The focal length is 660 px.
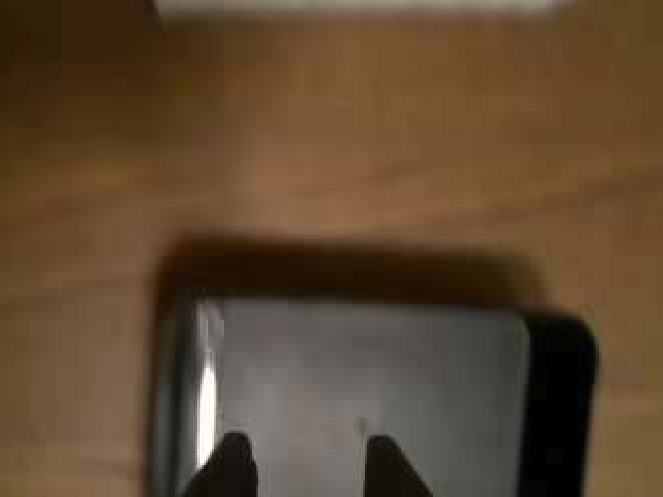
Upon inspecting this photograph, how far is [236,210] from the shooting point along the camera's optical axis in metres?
0.29

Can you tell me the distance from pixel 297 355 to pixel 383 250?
0.06 metres

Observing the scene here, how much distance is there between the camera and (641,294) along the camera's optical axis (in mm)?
338

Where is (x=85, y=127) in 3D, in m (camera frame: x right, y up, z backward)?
(-0.106, 0.052, -0.277)

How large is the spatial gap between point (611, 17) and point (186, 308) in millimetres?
250

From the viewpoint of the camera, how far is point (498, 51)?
31.3 centimetres

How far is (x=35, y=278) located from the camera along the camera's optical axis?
10.90 inches

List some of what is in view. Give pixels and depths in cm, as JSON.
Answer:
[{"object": "black tray", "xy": [549, 443], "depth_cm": 31.0}]

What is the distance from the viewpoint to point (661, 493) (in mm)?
349

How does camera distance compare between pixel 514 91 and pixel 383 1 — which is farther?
pixel 514 91

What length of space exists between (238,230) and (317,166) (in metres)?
0.05

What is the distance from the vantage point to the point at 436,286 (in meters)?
0.31

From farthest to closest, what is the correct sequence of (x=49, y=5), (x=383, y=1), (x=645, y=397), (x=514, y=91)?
(x=645, y=397) > (x=514, y=91) > (x=383, y=1) > (x=49, y=5)

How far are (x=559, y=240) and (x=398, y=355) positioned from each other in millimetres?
99

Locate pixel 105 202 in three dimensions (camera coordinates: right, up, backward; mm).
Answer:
(-99, 20, -281)

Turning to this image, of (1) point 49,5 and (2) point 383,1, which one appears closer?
(1) point 49,5

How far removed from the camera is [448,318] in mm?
314

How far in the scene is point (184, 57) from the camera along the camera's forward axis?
0.28 m
